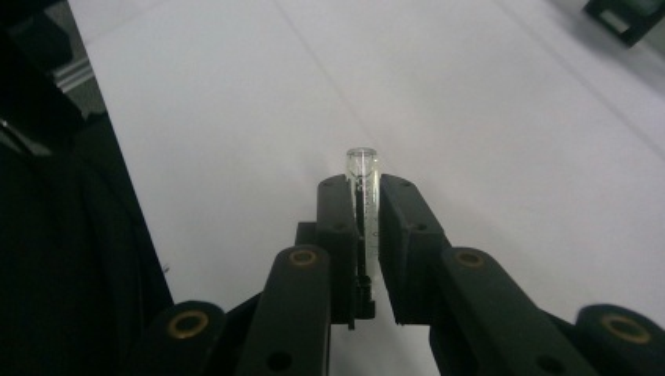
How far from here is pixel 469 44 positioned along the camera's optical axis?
16.4cm

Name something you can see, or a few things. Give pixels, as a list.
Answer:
- clear tube (363, 173)

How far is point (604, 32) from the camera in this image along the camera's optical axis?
6.11 inches

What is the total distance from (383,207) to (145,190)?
0.413ft

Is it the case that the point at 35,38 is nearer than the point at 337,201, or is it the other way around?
the point at 337,201

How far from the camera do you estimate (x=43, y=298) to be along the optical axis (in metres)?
0.18

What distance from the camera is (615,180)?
135mm

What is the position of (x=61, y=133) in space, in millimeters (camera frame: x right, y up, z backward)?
(-296, 59, -371)

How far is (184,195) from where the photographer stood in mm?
159

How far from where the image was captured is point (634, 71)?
0.485 ft

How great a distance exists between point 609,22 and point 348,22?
0.12 meters

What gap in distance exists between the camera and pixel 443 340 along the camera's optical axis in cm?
6.8

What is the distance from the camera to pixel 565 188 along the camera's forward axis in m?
0.14

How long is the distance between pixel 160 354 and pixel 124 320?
0.597 feet

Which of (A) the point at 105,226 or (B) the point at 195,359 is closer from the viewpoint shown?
(B) the point at 195,359

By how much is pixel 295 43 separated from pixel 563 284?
0.534ft

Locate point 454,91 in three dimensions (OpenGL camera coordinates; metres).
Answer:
(0.056, 0.044, -0.157)
